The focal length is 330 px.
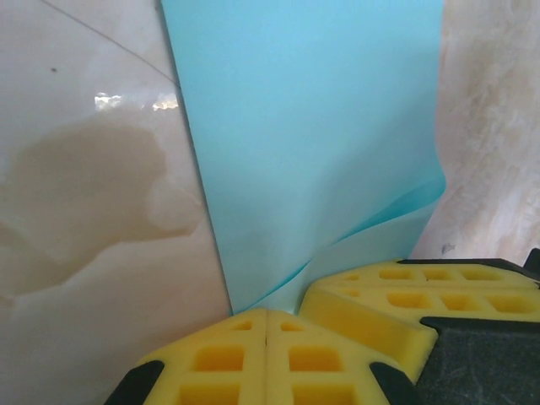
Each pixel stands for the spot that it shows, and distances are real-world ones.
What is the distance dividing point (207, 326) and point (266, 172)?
0.138 ft

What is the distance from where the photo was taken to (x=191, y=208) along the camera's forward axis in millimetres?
74

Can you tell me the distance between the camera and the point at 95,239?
0.208 feet

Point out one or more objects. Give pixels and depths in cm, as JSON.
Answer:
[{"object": "marbled tabletop", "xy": [92, 211], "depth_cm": 6.2}]

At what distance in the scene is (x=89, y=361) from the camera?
0.069 m

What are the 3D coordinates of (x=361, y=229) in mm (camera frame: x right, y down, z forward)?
(33, 8, 113)

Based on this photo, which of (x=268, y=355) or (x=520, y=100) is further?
(x=520, y=100)

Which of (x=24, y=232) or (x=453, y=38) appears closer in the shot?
(x=24, y=232)

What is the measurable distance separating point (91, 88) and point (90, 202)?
0.020m

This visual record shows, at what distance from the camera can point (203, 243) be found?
78 millimetres

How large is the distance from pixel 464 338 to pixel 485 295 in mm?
24

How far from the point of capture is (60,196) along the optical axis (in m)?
0.058

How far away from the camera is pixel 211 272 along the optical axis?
0.081m

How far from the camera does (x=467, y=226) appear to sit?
0.169m

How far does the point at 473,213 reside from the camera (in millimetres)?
169

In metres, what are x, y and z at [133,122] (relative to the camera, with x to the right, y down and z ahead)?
(-0.024, -0.015, 0.061)

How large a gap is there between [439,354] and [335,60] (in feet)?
0.238
